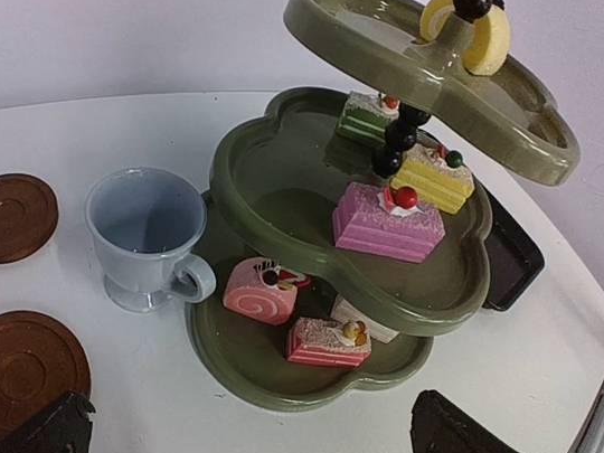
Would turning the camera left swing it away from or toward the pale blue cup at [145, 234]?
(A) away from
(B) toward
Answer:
B
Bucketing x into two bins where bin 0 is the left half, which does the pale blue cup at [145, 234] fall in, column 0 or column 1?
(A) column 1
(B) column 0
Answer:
B
